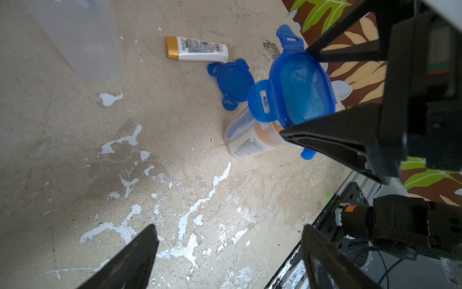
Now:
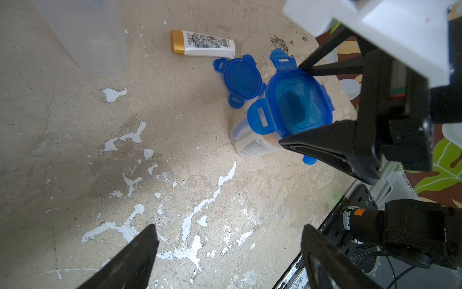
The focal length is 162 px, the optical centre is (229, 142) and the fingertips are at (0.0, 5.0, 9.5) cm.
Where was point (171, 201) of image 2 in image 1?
[167, 201]
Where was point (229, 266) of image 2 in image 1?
[225, 263]
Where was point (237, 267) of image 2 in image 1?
[232, 264]
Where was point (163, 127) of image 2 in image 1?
[158, 129]
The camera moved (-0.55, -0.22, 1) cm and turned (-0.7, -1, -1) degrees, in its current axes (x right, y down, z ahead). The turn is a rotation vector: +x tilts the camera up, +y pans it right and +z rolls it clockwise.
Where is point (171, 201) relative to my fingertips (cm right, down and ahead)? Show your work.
In image 1: (167, 201)
Lens distortion: small
With the camera's turn undone = (167, 201) rotated by (0.7, 1, 1) degrees = (169, 197)
Parallax in y = 197 - 201 = -4 px, too small to triangulate
Depth ≈ 24.1 cm
Right of the camera ≈ -8.7 cm
Down from the camera ≈ 8.2 cm
From the fingertips = (right, down, depth) - fingertips = (-8.7, 8.2, 24.1) - (0.0, 5.0, 9.5) = (-8.7, 3.2, 14.6) cm
Would closing now pinch that exact spot? no
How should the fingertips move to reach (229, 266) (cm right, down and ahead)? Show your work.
In image 1: (225, 263)
Lens distortion: small
With the camera's turn undone = (225, 263) rotated by (0.7, 1, 1) degrees = (226, 260)
Parallax in y = 260 - 266 = -6 px, too small to triangulate
Depth ≈ 25.2 cm
Right of the camera ≈ 0.0 cm
Down from the camera ≈ 18.0 cm
From the fingertips = (right, down, depth) - fingertips = (0.0, 18.0, 25.2) - (0.0, 5.0, 9.5) = (0.0, 13.0, 15.7) cm
Would closing now pinch that exact spot? no
